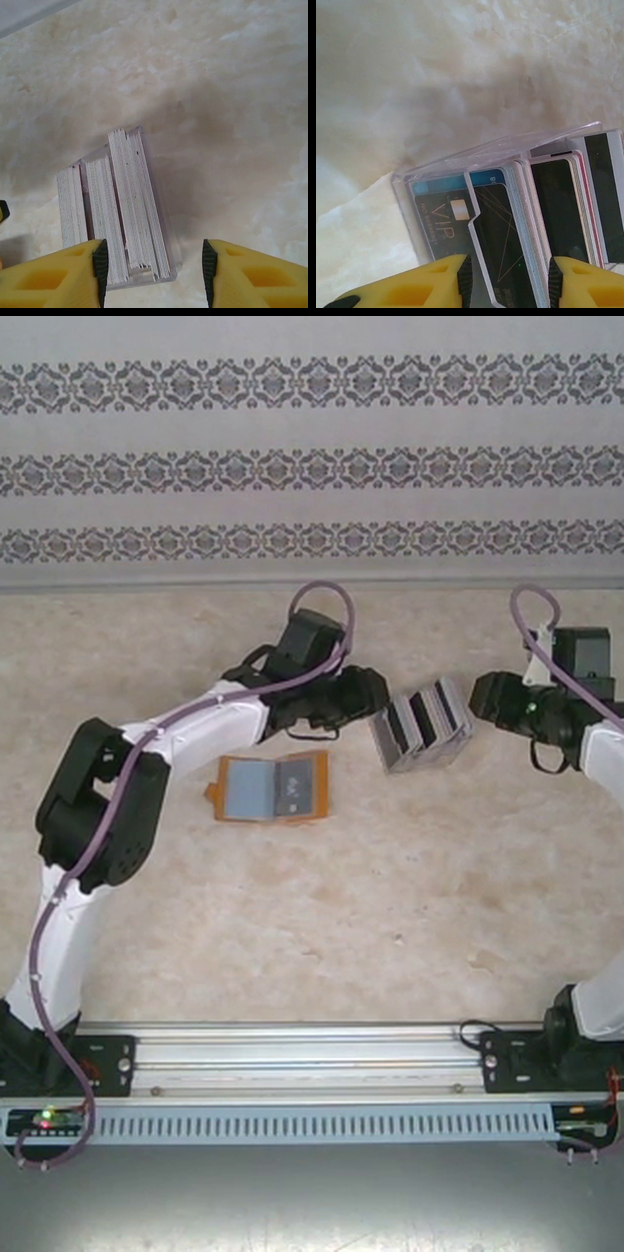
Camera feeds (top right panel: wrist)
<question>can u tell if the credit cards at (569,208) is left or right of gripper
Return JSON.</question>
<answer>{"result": "right"}</answer>
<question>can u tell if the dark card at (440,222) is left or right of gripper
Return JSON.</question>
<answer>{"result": "left"}</answer>
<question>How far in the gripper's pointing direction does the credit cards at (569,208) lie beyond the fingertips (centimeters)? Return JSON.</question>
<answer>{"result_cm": 5.7}</answer>
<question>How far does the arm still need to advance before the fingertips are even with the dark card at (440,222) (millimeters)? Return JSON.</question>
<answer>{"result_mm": 48}</answer>
